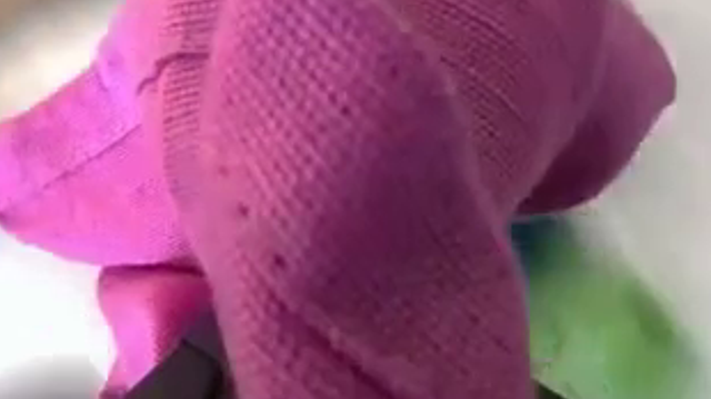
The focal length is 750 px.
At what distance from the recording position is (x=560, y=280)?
0.35 meters

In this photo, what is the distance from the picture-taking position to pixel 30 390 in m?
0.43

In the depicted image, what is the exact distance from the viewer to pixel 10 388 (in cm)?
43.9

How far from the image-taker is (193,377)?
0.218 feet

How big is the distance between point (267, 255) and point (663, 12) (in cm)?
41.9

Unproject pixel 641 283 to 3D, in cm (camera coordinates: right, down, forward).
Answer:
(12.2, 3.6, 34.8)

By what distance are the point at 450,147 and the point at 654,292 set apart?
307mm

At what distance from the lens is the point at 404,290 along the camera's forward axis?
0.07 metres

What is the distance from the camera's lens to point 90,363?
1.407 feet

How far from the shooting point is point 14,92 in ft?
1.95

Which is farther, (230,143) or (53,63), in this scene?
(53,63)

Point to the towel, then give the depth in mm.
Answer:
(374, 198), 65 mm

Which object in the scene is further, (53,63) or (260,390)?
(53,63)

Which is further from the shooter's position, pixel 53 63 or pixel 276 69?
pixel 53 63

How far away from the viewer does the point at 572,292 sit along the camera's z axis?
1.112 ft

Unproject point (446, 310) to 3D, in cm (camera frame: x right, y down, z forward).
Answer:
(0.8, 1.0, 6.8)

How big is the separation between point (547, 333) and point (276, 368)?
28.1 cm
